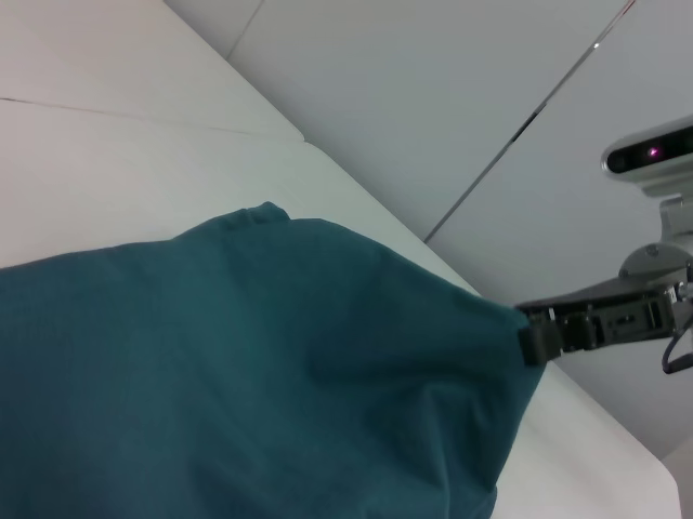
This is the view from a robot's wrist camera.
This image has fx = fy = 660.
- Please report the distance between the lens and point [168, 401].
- 30.1 cm.
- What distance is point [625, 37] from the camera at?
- 72.6 cm.
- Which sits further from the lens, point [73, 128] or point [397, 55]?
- Point [397, 55].
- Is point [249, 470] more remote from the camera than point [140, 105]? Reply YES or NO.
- NO.
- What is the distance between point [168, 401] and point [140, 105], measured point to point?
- 37.0 cm.
